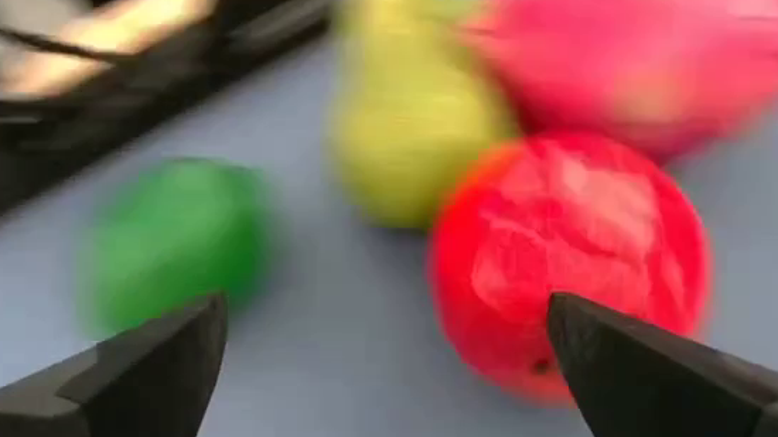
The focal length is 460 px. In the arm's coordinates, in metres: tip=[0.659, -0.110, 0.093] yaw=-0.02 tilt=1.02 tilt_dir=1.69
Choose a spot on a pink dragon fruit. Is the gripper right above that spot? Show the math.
Pink dragon fruit: at (640, 50)
Spot straight below the gripper: (422, 417)
Error right in the picture ≈ 0.096 m
Error up in the picture ≈ 0.101 m
Picture right, in the arm's axes = (cos(yaw), sin(yaw)) = (cos(-0.02), sin(-0.02)) = (1.000, -0.020)
Picture up, in the arm's axes = (-sin(yaw), cos(yaw)) = (0.020, 1.000)
Move = error right × picture right + error up × picture up = 0.096 × (1.000, -0.020) + 0.101 × (0.020, 1.000) = (0.098, 0.099) m
Target = tip + move = (0.659, -0.110) + (0.098, 0.099) = (0.757, -0.011) m
Distance to move = √(0.098² + 0.099²) = 0.139 m
Lined up (within 0.02 m)? 0.139 ≥ 0.02, so no
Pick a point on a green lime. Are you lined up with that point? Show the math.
Green lime: at (174, 242)
Spot straight below the gripper: (422, 417)
Error right in the picture ≈ -0.081 m
Error up in the picture ≈ 0.052 m
Picture right, in the arm's axes = (cos(yaw), sin(yaw)) = (cos(-0.02), sin(-0.02)) = (1.000, -0.020)
Picture up, in the arm's axes = (-sin(yaw), cos(yaw)) = (0.020, 1.000)
Move = error right × picture right + error up × picture up = -0.081 × (1.000, -0.020) + 0.052 × (0.020, 1.000) = (-0.080, 0.054) m
Target = tip + move = (0.659, -0.110) + (-0.080, 0.054) = (0.579, -0.056) m
Distance to move = √((-0.080)² + 0.054²) = 0.097 m
Lined up (within 0.02 m)? 0.097 ≥ 0.02, so no
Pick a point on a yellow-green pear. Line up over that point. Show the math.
Yellow-green pear: at (415, 105)
Spot straight below the gripper: (422, 417)
Error right in the picture ≈ 0.014 m
Error up in the picture ≈ 0.092 m
Picture right, in the arm's axes = (cos(yaw), sin(yaw)) = (cos(-0.02), sin(-0.02)) = (1.000, -0.020)
Picture up, in the arm's axes = (-sin(yaw), cos(yaw)) = (0.020, 1.000)
Move = error right × picture right + error up × picture up = 0.014 × (1.000, -0.020) + 0.092 × (0.020, 1.000) = (0.016, 0.092) m
Target = tip + move = (0.659, -0.110) + (0.016, 0.092) = (0.675, -0.018) m
Distance to move = √(0.016² + 0.092²) = 0.093 m
Lined up already (within 0.02 m)? 0.093 ≥ 0.02, so no
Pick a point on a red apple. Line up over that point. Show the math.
Red apple: at (570, 260)
Spot straight below the gripper: (422, 417)
Error right in the picture ≈ 0.050 m
Error up in the picture ≈ 0.020 m
Picture right, in the arm's axes = (cos(yaw), sin(yaw)) = (cos(-0.02), sin(-0.02)) = (1.000, -0.020)
Picture up, in the arm's axes = (-sin(yaw), cos(yaw)) = (0.020, 1.000)
Move = error right × picture right + error up × picture up = 0.050 × (1.000, -0.020) + 0.020 × (0.020, 1.000) = (0.050, 0.019) m
Target = tip + move = (0.659, -0.110) + (0.050, 0.019) = (0.709, -0.091) m
Distance to move = √(0.050² + 0.019²) = 0.053 m
Lined up already (within 0.02 m)? 0.053 ≥ 0.02, so no
